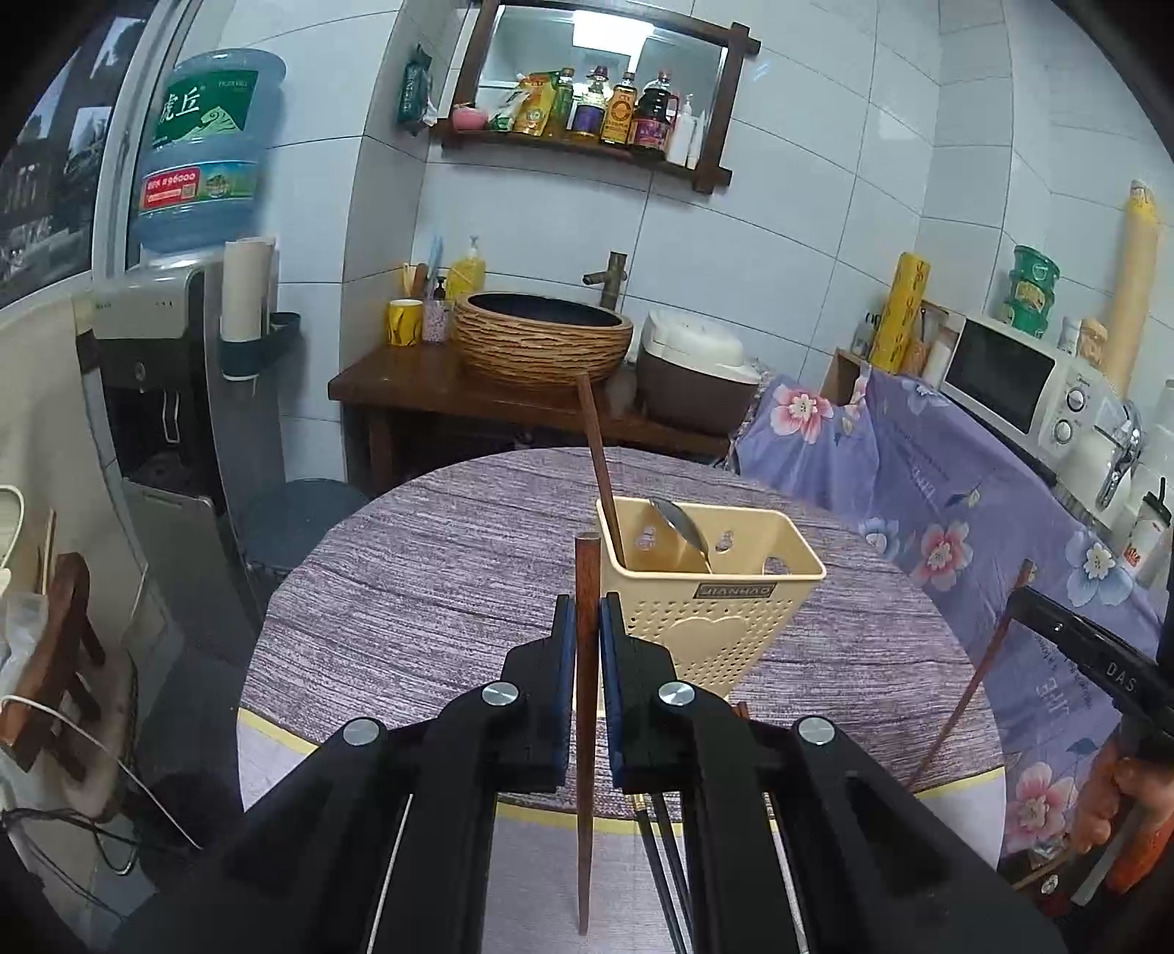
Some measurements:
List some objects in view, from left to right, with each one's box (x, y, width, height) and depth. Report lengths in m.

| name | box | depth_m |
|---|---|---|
| round stool | [241, 478, 128, 117] | 0.739 |
| yellow mug | [386, 299, 37, 47] | 0.940 |
| woven basin | [453, 292, 180, 95] | 0.759 |
| beige plastic basket | [597, 498, 229, 199] | 0.258 |
| brown rice cooker | [637, 309, 122, 126] | 0.744 |
| metal spoon | [648, 496, 64, 76] | 0.269 |

